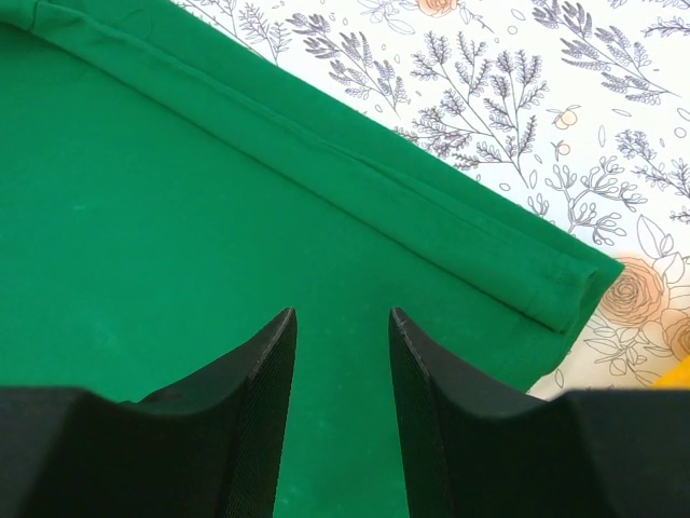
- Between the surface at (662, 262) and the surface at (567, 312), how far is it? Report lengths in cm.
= 6.8
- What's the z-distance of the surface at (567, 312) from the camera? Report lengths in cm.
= 21.7
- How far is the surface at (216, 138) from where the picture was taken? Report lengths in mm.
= 288
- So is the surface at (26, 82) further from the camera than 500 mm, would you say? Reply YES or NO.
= NO
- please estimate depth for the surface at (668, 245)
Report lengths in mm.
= 233
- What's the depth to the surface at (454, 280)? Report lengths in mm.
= 246
